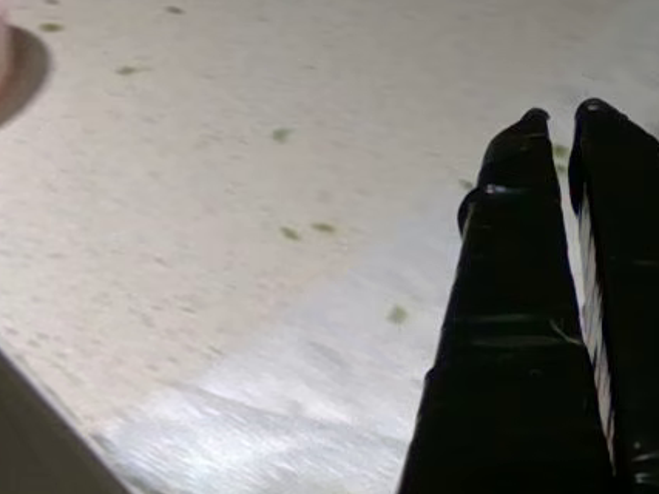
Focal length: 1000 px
In camera coordinates, point (x=349, y=284) has a depth of 42 centimetres.
The range from the camera to point (x=218, y=74) is 54 centimetres.
The estimated depth of point (x=591, y=3) from the camera is 54 centimetres.
Point (x=422, y=142) and point (x=349, y=284) are 10 centimetres apart.
Between point (x=185, y=50) and point (x=303, y=346), the one more in the foreground is point (x=303, y=346).
The z-distance from the camera to point (x=116, y=181) is 49 centimetres.
The camera is separated from point (x=422, y=142) by 48 centimetres.
As the crow flies, point (x=116, y=181) to point (x=303, y=346) is 15 centimetres.
